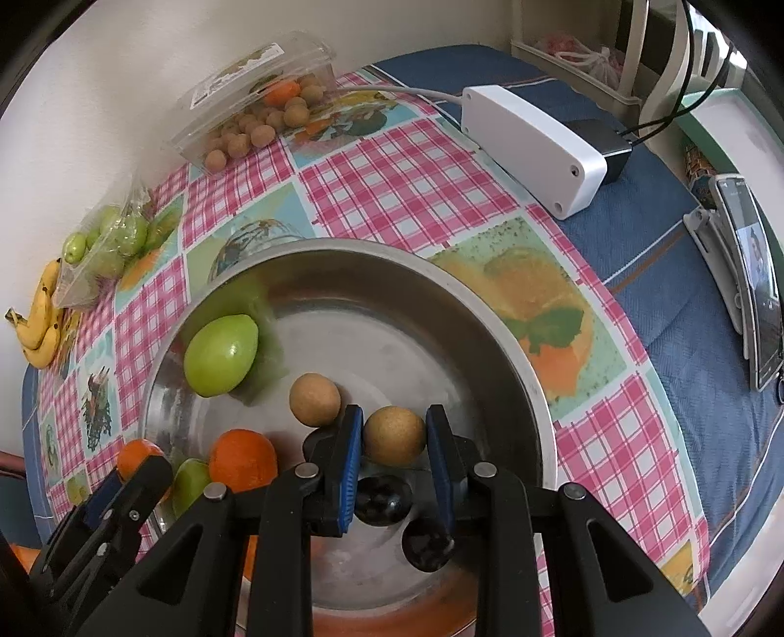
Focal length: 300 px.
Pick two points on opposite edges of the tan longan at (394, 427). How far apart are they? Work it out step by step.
Actual size ≈ 2.5 cm
Edge pixels: (394, 405), (394, 467)
Size in pixels = 467 - 405 = 62 px
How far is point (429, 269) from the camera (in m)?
0.134
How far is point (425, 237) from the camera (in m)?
0.178
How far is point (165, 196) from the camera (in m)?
0.274
